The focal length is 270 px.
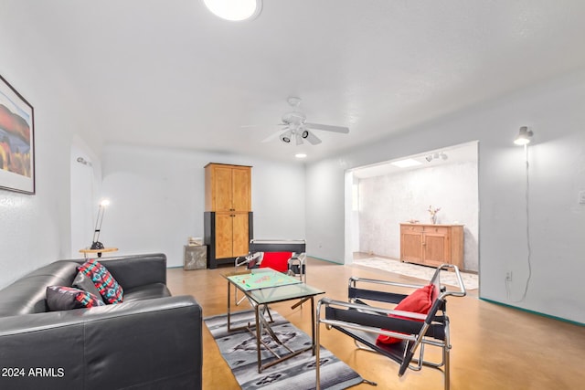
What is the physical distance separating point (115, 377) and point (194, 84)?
2.67 m

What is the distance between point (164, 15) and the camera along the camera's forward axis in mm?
1911

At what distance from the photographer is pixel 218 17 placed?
1.93 m

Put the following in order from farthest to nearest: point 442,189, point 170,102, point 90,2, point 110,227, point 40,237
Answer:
point 442,189 → point 110,227 → point 170,102 → point 40,237 → point 90,2

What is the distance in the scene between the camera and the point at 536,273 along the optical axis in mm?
3068

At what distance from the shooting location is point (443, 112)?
3818mm

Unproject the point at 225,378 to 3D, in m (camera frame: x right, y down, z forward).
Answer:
(-0.48, 1.30, 1.93)

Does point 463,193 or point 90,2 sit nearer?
point 90,2

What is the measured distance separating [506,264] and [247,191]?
4.67 m

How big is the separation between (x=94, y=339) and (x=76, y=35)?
2.23m

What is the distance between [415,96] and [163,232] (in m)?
5.33

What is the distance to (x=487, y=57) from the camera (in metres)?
2.44

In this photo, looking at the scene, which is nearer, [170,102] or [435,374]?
[435,374]

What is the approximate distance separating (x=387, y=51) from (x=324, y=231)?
491cm

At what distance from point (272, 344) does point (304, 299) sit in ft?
1.58

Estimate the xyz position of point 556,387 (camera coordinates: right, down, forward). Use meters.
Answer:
(1.77, 1.30, 1.83)

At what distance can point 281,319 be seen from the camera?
2.96 m

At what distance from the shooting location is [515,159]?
3.28 m

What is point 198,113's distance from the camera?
12.6ft

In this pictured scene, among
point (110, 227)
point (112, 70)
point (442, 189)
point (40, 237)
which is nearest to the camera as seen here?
point (40, 237)

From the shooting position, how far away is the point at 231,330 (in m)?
2.67

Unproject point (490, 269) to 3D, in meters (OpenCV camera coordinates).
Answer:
(2.53, 0.96, 3.48)

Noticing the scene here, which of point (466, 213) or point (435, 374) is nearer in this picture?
point (435, 374)
